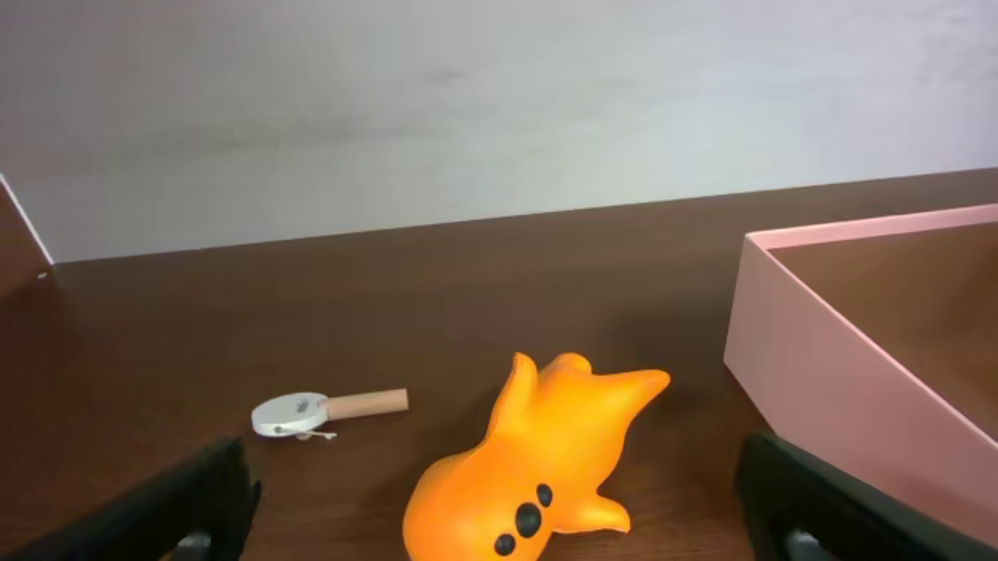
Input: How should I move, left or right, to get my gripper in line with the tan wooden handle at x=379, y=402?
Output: Left
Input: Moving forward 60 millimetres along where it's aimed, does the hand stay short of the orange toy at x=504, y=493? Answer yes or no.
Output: Yes
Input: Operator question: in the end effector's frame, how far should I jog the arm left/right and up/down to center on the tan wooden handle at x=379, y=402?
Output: Left: 81 millimetres, down: 151 millimetres
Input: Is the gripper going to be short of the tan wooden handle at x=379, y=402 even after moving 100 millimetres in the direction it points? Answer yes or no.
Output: Yes
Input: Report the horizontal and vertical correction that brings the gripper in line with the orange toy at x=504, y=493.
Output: Right: 2 millimetres, down: 102 millimetres
